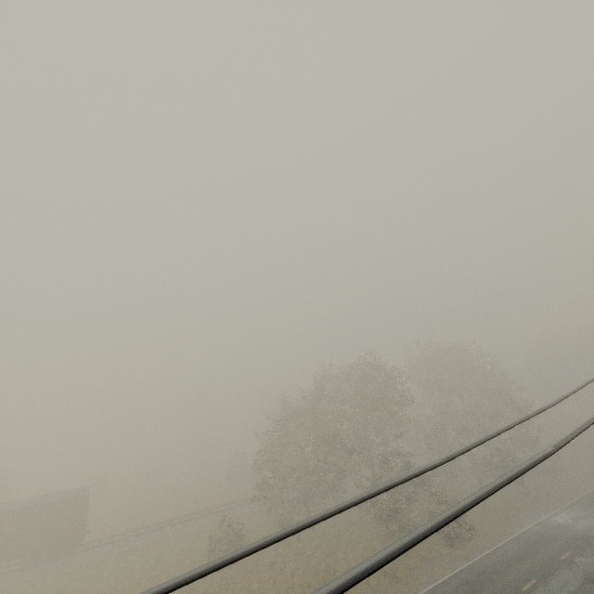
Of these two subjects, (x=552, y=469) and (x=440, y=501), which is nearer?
(x=440, y=501)

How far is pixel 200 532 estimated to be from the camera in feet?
94.7

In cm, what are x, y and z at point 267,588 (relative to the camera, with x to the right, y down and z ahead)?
(-195, 1949, 1983)

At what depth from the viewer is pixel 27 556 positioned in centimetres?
2405

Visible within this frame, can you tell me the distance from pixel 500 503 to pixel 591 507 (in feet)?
23.4

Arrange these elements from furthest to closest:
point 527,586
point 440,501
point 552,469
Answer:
1. point 552,469
2. point 440,501
3. point 527,586

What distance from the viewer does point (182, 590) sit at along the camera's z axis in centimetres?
2042

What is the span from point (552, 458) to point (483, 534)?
2079cm

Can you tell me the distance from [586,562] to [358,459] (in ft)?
50.3

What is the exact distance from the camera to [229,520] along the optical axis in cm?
2511

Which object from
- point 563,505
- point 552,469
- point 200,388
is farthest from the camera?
point 200,388

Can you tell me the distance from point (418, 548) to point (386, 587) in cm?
521

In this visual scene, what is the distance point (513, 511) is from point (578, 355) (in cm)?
3329

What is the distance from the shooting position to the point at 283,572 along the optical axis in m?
21.7

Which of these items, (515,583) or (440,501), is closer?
(515,583)

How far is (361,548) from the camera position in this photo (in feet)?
77.0

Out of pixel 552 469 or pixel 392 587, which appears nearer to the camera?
pixel 392 587

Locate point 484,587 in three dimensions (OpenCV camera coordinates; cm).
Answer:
(1128, 1741, 1783)
